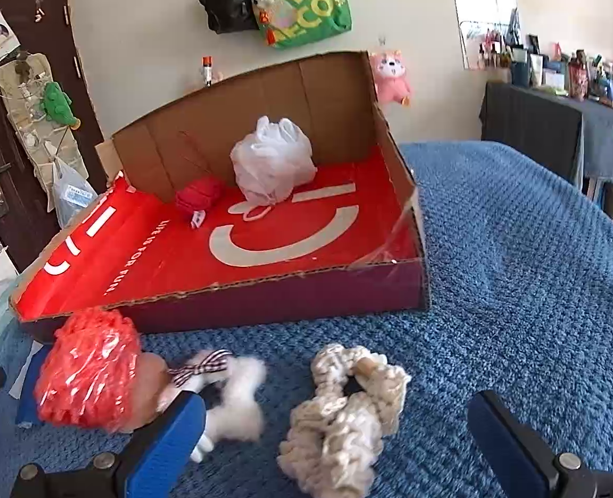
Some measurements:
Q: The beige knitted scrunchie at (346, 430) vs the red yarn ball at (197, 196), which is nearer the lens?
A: the beige knitted scrunchie
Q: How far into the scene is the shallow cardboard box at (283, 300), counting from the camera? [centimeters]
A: 15.9 cm
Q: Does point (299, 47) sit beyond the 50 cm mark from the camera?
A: yes
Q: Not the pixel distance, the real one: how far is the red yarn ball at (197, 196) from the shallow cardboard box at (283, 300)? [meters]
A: 0.231 m
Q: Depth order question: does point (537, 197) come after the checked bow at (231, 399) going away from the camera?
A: yes
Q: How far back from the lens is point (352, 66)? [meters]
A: 0.311 m
